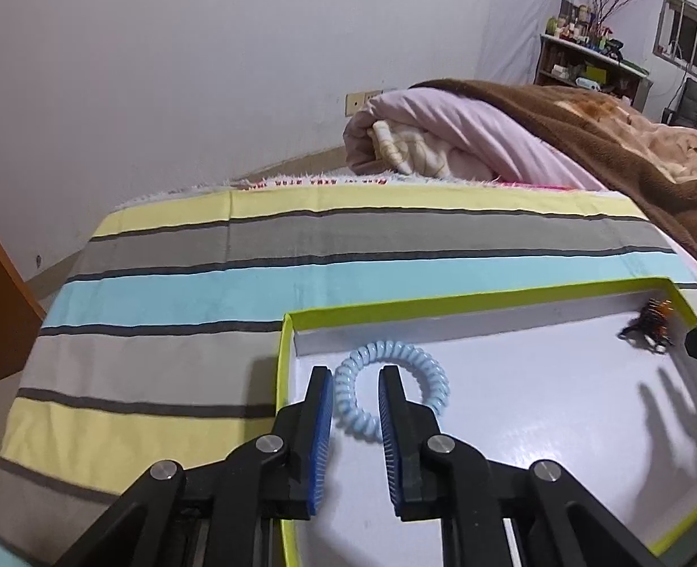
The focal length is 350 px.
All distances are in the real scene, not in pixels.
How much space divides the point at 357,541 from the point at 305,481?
76mm

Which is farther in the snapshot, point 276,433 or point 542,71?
point 542,71

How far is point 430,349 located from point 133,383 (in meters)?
0.166

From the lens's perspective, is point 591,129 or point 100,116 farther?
point 100,116

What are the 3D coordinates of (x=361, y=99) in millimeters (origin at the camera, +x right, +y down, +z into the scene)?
(46, -724, 1236)

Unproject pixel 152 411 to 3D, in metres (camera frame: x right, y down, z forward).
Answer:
(-0.102, 0.066, 0.151)

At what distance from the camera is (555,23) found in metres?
1.486

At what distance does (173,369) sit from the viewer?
17.0cm

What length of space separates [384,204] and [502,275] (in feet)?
0.358

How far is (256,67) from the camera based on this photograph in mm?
935

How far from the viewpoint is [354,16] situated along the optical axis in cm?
97.6

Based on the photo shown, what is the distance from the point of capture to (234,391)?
164 mm

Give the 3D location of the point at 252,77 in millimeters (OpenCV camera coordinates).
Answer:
(-311, -660, 951)

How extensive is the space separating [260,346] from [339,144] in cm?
127.9

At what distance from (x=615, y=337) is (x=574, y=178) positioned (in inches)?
12.84

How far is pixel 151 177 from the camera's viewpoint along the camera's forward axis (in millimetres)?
962

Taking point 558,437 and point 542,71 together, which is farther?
point 542,71

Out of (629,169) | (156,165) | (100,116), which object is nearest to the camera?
(629,169)

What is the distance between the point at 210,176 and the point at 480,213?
105.2 centimetres

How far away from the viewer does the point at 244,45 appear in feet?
2.823

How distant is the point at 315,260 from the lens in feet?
0.758

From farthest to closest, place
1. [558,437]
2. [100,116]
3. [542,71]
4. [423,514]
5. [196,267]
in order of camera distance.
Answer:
[542,71]
[100,116]
[196,267]
[558,437]
[423,514]

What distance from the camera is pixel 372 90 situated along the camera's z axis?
48.50 inches
